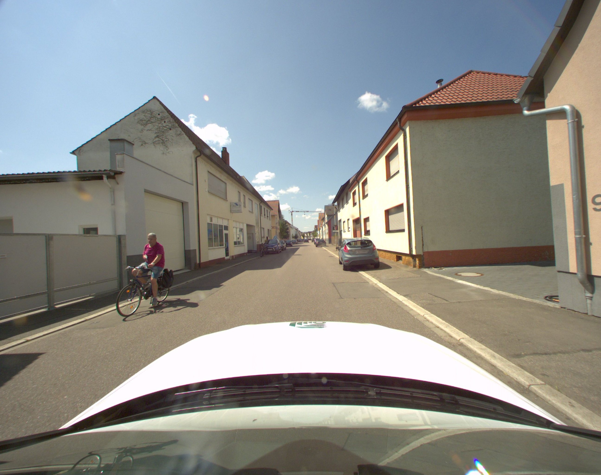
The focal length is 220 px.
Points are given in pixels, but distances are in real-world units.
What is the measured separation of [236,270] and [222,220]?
6.82 metres

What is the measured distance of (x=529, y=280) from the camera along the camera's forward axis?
6023mm

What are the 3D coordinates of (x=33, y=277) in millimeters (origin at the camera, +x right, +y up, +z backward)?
(-6524, -975, -5413)

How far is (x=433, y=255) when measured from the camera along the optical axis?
9.21 metres

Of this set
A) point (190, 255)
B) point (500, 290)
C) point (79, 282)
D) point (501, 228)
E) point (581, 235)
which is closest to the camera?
point (581, 235)

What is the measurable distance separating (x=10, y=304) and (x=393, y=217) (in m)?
13.5

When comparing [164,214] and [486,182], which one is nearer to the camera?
[486,182]

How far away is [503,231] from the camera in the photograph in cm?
914

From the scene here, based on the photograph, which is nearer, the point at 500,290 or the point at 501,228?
the point at 500,290

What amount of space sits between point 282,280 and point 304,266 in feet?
13.6

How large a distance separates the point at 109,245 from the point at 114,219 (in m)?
1.10

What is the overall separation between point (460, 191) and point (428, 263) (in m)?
3.18

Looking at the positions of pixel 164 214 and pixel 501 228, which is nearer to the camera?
pixel 501 228

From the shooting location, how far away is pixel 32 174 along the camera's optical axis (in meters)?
7.52

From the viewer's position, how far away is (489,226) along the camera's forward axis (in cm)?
914

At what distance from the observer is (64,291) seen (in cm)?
604

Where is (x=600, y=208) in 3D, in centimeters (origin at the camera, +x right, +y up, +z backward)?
(453, 42, -344)

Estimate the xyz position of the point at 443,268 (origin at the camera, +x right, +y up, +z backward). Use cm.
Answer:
(540, -126, -875)

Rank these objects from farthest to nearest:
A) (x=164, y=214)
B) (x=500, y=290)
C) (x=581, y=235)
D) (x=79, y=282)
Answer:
1. (x=164, y=214)
2. (x=79, y=282)
3. (x=500, y=290)
4. (x=581, y=235)

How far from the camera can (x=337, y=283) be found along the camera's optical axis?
7.48 metres

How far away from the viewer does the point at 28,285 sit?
5.32 meters

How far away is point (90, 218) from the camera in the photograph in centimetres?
799

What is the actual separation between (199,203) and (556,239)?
48.0 ft
